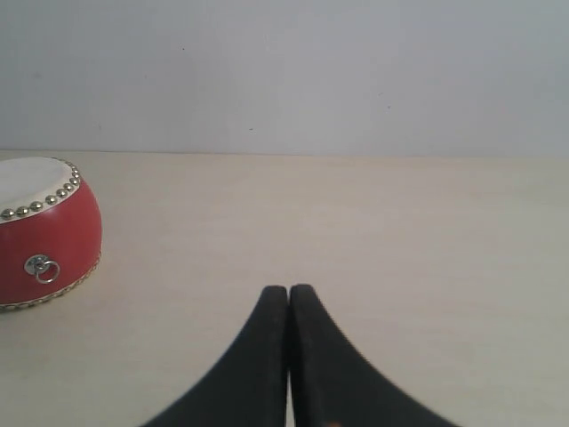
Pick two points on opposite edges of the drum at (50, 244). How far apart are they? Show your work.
True span ≈ 13.5 cm
Opposite edges: (50, 158), (50, 299)
Apparent span = 299 − 158 = 141 px
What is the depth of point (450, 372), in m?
0.340
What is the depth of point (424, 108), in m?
0.652
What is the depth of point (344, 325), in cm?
38.1
